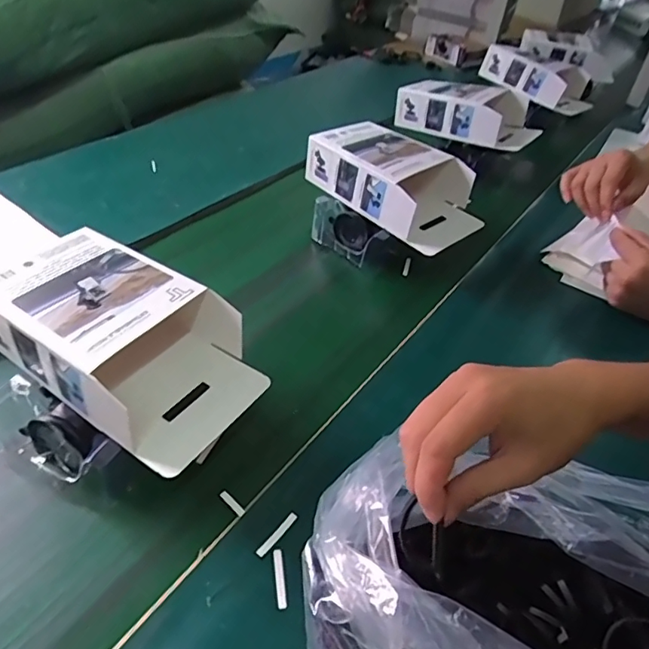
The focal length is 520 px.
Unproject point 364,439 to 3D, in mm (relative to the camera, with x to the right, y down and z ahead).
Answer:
(38, 110, 502)

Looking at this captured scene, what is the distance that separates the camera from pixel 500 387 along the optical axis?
276 millimetres

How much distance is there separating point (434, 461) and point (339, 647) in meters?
0.138

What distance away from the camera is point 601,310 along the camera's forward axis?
737 millimetres

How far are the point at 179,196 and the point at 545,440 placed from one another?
2.450ft

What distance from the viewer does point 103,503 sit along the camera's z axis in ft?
1.511

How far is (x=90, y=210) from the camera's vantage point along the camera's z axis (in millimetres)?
835

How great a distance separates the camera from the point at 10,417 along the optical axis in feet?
1.543

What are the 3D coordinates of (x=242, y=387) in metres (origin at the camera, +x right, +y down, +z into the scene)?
(-0.077, 0.058, 0.489)

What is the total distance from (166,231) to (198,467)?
17.81 inches

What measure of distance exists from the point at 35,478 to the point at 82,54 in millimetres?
1423

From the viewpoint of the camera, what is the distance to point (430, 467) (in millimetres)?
268

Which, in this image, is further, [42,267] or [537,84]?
[537,84]

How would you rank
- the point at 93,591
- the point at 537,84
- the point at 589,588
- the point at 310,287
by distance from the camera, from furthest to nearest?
1. the point at 537,84
2. the point at 310,287
3. the point at 93,591
4. the point at 589,588

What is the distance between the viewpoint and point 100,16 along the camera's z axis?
1509 millimetres

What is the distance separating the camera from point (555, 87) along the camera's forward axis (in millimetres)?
1235

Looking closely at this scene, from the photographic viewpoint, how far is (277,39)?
220.9 centimetres

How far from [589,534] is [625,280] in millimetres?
430

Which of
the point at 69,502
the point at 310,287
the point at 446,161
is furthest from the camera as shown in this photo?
the point at 310,287

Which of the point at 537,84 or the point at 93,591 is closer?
the point at 93,591

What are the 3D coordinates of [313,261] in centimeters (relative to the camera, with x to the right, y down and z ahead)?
(-1.7, -10.0, 82.5)

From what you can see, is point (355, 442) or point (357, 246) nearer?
point (355, 442)

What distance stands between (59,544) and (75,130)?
1.577 m
